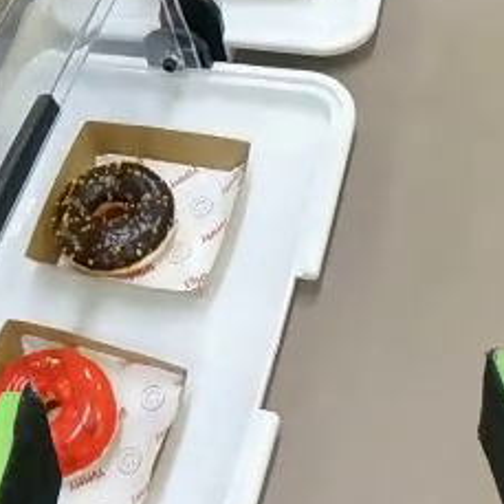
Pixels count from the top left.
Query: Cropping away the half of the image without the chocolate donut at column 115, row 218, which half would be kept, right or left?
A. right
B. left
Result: B. left
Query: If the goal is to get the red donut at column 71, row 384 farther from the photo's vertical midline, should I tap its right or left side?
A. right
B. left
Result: A. right
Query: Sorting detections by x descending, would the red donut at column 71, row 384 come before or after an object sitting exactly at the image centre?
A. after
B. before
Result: A. after
